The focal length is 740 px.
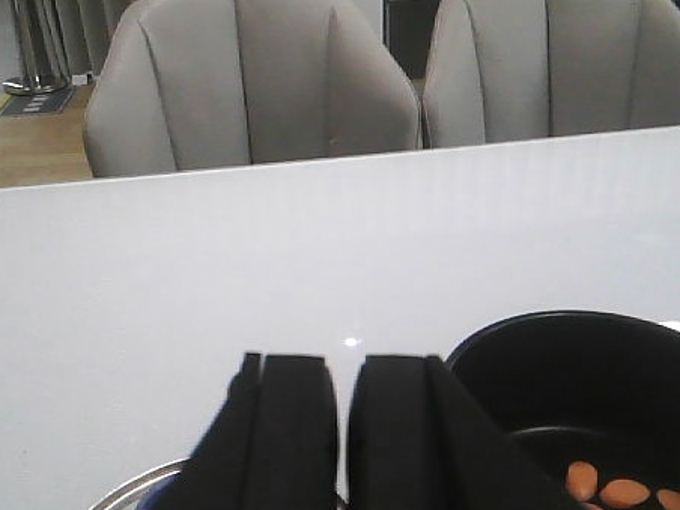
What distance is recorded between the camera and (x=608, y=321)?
440mm

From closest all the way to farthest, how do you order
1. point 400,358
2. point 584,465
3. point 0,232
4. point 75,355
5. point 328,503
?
point 328,503
point 400,358
point 584,465
point 75,355
point 0,232

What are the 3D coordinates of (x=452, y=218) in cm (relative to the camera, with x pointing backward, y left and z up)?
(-75.8, -11.5, 3.7)

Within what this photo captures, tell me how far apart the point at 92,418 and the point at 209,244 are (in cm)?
24.9

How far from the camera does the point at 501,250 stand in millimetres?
699

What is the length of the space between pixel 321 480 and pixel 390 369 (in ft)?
0.088

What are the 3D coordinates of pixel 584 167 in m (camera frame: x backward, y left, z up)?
(-0.858, -0.283, 0.101)

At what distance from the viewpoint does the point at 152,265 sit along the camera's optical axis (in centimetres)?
69.6

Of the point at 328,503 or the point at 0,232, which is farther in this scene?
the point at 0,232

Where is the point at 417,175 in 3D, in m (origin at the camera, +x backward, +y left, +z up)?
(-0.859, -0.090, 0.093)

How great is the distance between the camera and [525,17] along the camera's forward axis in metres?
1.191

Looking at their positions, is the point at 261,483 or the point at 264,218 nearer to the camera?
the point at 261,483

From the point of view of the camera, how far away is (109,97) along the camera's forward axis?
40.61 inches

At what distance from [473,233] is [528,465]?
0.661m

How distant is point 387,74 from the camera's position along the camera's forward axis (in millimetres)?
1094

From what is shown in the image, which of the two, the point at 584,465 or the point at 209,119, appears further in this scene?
the point at 209,119

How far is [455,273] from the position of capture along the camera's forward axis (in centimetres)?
66.7

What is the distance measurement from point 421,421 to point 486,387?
0.362 meters

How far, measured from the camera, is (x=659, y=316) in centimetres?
59.6

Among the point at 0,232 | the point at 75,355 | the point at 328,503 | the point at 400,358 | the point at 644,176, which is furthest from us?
the point at 644,176

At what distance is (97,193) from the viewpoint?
0.840 metres

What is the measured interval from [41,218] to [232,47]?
476 mm

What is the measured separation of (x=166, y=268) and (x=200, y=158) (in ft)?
1.591
